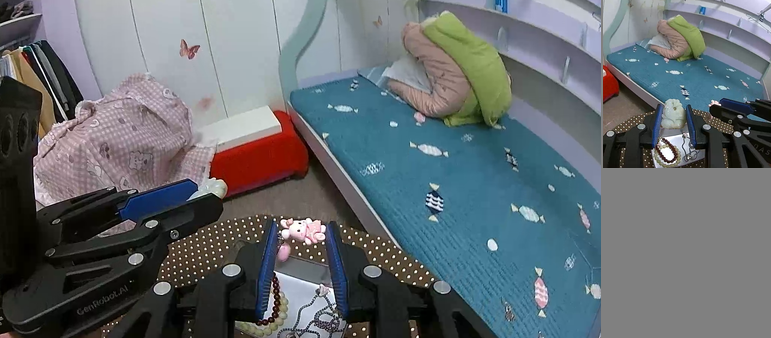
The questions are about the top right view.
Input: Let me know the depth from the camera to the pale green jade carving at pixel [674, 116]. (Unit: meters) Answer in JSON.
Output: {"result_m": 0.118}
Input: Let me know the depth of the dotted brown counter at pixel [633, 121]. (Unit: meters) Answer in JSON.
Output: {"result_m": 0.263}
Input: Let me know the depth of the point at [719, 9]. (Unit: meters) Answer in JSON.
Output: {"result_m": 1.187}
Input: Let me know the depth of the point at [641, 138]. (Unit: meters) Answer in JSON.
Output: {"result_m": 0.066}
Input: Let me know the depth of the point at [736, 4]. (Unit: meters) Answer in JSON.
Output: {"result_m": 1.011}
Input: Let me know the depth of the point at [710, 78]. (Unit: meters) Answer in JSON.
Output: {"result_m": 1.105}
